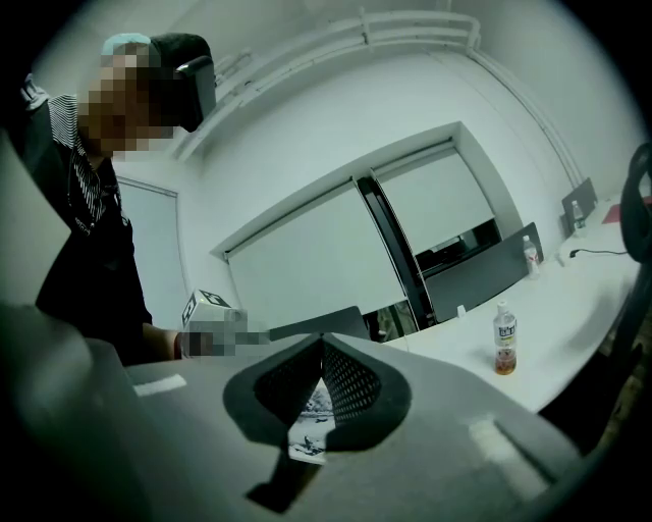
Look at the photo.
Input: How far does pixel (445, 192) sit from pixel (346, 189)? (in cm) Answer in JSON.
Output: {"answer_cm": 68.0}
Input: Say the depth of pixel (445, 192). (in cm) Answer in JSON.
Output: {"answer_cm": 83.3}
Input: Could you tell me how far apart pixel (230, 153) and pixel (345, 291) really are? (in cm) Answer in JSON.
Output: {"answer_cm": 161.6}
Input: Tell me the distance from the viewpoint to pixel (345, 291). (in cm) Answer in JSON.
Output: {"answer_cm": 97.0}
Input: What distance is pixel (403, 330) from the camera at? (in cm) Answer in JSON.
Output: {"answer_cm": 88.5}
